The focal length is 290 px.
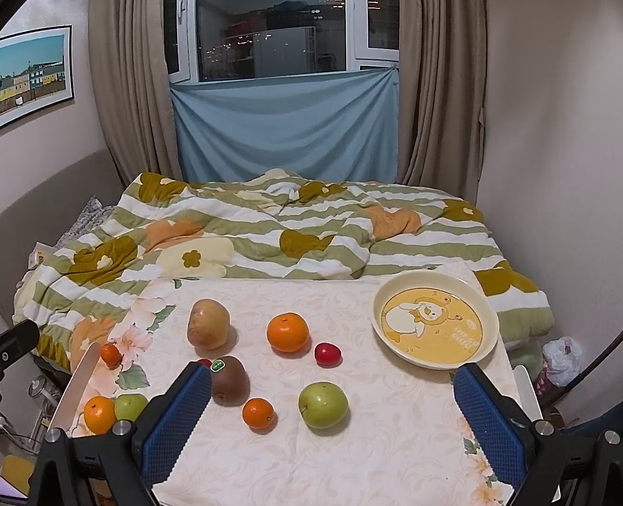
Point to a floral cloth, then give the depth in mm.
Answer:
[378,470], 234 mm

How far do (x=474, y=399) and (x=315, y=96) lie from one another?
162.7cm

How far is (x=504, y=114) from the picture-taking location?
0.958 meters

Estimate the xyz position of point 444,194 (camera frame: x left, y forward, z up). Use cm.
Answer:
(-64.8, 129.2, 30.3)

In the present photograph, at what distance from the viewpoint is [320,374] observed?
349 mm

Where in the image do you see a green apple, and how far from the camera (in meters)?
(323, 405), 0.270 meters

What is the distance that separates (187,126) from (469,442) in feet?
6.194

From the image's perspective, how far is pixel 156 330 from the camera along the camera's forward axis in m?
0.430

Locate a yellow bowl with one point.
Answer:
(436, 326)

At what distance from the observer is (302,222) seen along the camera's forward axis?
110.4 centimetres

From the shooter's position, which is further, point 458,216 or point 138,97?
point 138,97

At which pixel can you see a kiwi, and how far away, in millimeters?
(231, 380), 311 millimeters

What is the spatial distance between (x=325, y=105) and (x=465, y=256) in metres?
1.111

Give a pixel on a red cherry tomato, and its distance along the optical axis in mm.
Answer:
[327, 354], 353 mm

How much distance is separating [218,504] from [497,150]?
4.924 ft

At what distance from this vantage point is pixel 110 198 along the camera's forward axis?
1.411 metres

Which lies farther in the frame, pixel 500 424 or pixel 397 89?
pixel 397 89

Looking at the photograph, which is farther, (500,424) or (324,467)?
(324,467)

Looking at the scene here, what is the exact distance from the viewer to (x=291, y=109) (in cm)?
147.1

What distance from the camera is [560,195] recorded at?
66.9 cm

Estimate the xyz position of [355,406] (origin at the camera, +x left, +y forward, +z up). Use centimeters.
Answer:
(-5.1, 30.5, -18.3)

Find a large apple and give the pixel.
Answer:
(208, 324)

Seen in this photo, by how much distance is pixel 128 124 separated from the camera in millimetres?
1309
